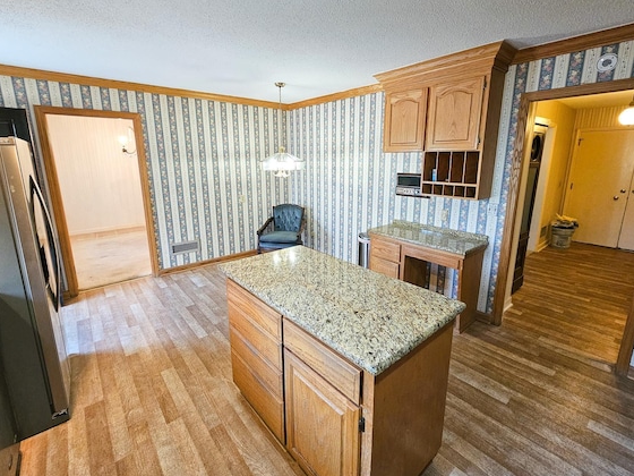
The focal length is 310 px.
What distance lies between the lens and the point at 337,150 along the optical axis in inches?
178

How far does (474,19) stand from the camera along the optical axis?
2.02 metres

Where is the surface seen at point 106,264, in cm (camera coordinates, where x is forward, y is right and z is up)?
(503, -334, -42)

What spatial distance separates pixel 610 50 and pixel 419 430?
9.53ft

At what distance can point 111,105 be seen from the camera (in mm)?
3755

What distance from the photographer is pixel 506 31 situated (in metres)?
2.19

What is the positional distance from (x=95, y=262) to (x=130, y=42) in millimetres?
3943

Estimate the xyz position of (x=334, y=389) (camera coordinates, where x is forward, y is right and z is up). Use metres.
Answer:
(1.30, 0.07, -0.62)

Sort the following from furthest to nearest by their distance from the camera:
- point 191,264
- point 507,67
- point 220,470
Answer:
point 191,264 → point 507,67 → point 220,470

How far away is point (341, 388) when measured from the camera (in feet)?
4.15

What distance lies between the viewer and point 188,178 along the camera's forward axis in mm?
4509

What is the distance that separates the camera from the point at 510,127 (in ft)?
9.12

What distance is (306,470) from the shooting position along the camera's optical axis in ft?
5.44

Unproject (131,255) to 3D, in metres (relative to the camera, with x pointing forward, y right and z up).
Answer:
(5.48, -3.22, -0.30)

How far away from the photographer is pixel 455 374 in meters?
2.47

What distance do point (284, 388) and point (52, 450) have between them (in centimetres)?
147

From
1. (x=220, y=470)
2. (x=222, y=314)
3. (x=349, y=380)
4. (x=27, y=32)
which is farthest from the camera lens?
(x=222, y=314)

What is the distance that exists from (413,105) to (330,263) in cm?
202

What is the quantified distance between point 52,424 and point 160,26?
8.93 ft

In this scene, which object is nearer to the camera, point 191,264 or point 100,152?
point 191,264

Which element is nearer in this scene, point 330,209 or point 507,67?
point 507,67

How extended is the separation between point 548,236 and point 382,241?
4321 mm

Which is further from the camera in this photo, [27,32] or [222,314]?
[222,314]
